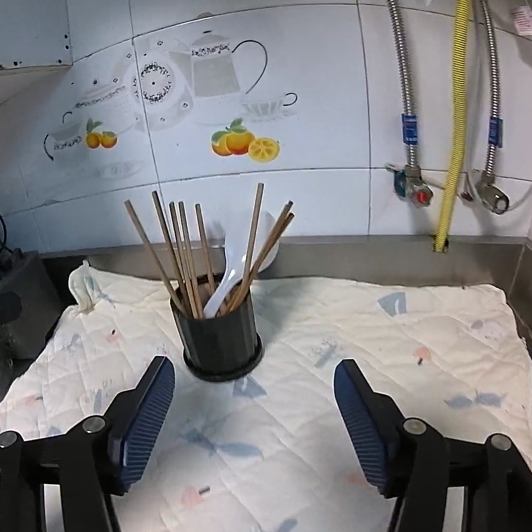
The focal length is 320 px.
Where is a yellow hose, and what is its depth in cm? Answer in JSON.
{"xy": [443, 227], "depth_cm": 42.9}
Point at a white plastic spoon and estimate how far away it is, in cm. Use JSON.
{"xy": [238, 230], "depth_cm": 41.2}
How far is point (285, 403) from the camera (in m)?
0.367
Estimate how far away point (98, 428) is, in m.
0.073
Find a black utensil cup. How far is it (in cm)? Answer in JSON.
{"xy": [223, 346], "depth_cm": 38.0}
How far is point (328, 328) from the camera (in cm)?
46.8
